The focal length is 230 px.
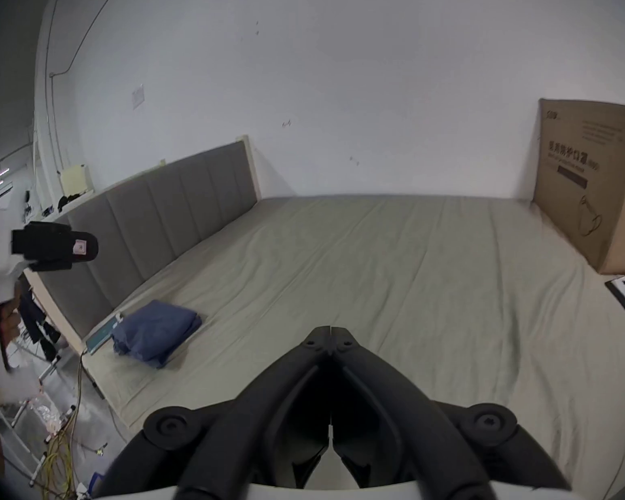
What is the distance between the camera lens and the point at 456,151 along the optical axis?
0.825m

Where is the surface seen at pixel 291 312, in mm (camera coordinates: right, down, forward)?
(-48, 140, 501)

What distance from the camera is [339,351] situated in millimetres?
85

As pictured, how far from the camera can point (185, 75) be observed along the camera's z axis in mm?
1055

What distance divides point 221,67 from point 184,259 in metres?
1.079

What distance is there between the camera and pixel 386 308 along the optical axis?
46.2 centimetres

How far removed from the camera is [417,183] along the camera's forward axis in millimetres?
978

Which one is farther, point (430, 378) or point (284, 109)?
point (284, 109)

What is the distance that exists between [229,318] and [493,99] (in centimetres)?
125.4

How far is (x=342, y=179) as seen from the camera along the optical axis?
1.111 metres

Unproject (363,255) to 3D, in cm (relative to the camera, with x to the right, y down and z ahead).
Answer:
(14.4, 1.7, 64.0)

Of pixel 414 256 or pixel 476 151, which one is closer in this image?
pixel 414 256

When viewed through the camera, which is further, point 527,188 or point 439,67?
point 527,188

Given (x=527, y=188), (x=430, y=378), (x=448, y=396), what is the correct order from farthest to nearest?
(x=527, y=188) > (x=430, y=378) > (x=448, y=396)

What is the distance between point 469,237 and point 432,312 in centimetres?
35.6

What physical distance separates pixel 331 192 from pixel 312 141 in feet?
0.922

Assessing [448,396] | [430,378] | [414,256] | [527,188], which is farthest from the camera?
[527,188]

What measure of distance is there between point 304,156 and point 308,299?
2.731ft

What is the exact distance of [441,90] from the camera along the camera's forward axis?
27.83 inches

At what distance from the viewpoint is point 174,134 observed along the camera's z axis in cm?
133.5

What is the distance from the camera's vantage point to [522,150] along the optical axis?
2.218ft

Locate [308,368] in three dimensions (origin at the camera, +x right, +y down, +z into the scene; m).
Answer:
(-0.002, 0.043, 0.077)

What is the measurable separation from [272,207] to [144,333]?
843 millimetres
